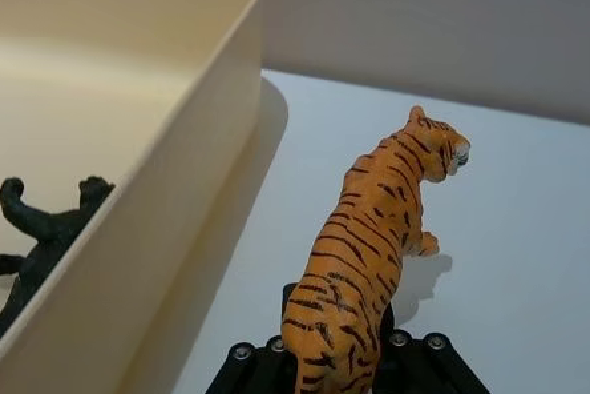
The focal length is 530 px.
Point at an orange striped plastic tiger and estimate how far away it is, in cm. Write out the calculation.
Position in the image: (371, 248)
Edges: (316, 236), (400, 276)
Span in the image = √((400 − 316)² + (276 − 236)²) = 93 px
Real span ≈ 2.7 cm
Distance from the camera = focal length × real span ÷ span in the image = 530 × 2.7 ÷ 93 = 15.4 cm
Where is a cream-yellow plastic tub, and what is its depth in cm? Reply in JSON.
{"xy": [214, 113], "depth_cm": 19.5}
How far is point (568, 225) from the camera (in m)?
0.246
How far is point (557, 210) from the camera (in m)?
0.252
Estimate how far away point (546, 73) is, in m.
0.286
